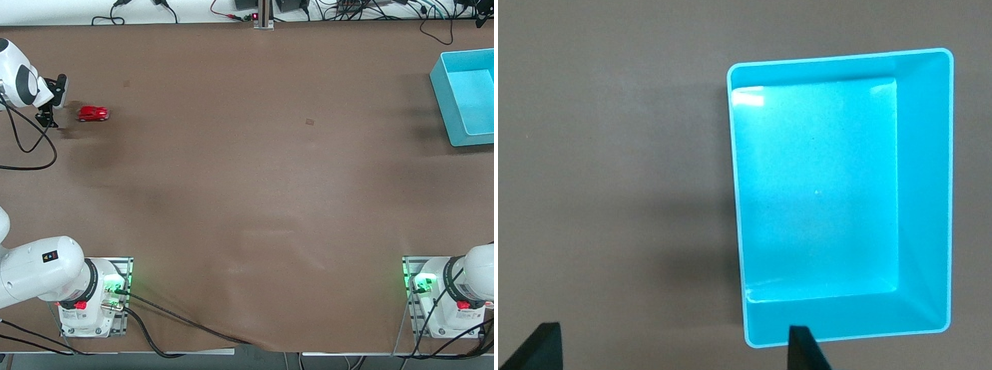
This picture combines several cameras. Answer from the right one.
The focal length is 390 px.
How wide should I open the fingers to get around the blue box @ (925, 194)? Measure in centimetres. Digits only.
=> 25.5
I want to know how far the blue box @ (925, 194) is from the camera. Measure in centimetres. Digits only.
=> 46.8
